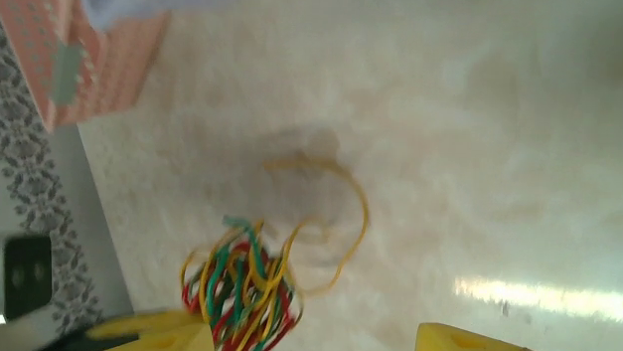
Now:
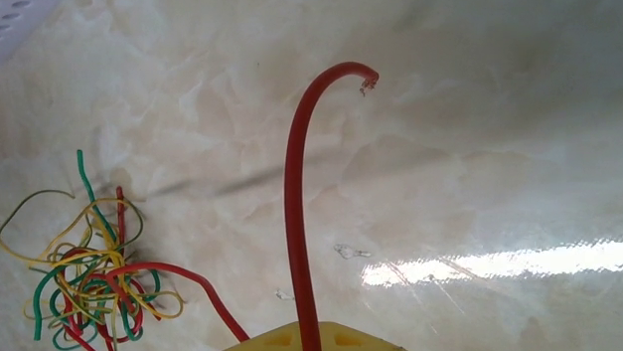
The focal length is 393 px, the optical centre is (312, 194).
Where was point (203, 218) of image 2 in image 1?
[425, 203]
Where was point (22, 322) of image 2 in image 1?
[155, 260]
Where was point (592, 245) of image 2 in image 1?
out of view
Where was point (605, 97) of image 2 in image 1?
out of view
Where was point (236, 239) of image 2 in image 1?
[467, 235]
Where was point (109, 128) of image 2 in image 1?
[329, 87]
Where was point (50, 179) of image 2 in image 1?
[233, 131]
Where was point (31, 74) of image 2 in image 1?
[247, 20]
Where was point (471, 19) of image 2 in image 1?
out of view
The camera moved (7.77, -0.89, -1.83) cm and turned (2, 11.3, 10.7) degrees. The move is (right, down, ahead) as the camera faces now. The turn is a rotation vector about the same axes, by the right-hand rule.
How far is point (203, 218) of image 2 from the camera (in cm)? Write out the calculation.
Same point in image 1: (425, 203)
Lens distortion: small
Without the rotation = (425, 203) rotated by (-2, -11.3, -10.7) degrees = (346, 203)
Disparity in x = 346 - 203 = 143 px
Pixels from centre = 346 - 312 = 34 px
Depth = (focal length × move right - pixels from centre × move ahead) / disparity = (393 × 7.77 - 34 × (-1.83)) / 143 = (3053.61 - (-62.22)) / 143 = 3115.83 / 143 = 21.8 cm
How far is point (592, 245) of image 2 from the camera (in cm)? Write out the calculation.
Same point in image 1: out of view, so can't triangulate
Depth ≈ 12.1 cm
